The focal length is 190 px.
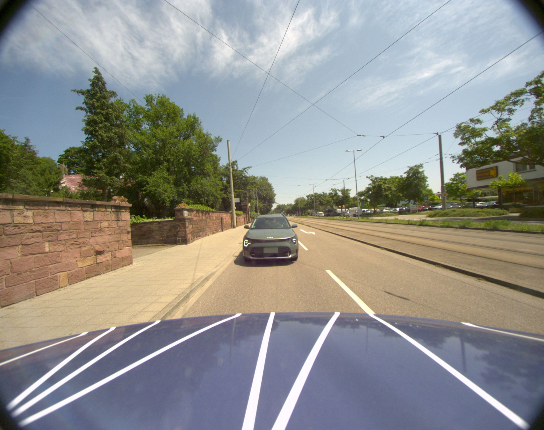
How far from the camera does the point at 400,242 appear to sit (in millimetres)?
9248

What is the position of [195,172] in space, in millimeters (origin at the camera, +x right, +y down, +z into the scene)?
(-13861, -7912, 34253)

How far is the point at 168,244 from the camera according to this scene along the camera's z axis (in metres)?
11.0

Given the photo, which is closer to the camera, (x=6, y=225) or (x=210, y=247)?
(x=6, y=225)

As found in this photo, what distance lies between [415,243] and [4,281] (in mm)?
12386

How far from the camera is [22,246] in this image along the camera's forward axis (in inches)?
140

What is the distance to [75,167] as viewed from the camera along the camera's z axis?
1992 inches

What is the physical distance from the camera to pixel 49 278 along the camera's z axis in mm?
3935

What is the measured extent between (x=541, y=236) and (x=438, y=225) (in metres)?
4.87

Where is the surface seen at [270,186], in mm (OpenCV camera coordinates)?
(-977, -12008, 76131)

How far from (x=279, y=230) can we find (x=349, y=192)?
184 feet

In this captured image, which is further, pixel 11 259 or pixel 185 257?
pixel 185 257

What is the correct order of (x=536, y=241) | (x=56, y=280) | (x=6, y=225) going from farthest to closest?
1. (x=536, y=241)
2. (x=56, y=280)
3. (x=6, y=225)

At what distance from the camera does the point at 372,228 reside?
52.9ft

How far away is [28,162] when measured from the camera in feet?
75.4

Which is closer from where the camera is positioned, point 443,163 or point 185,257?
point 185,257

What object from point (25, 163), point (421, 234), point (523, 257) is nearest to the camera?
point (523, 257)

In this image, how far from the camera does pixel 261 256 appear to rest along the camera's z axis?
222 inches

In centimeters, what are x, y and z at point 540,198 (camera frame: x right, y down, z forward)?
(3085, -220, 2206)

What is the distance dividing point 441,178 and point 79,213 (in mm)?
33259

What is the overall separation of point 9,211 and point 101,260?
2141 millimetres

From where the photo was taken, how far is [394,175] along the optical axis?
7335 centimetres

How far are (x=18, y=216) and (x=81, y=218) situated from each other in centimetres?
117
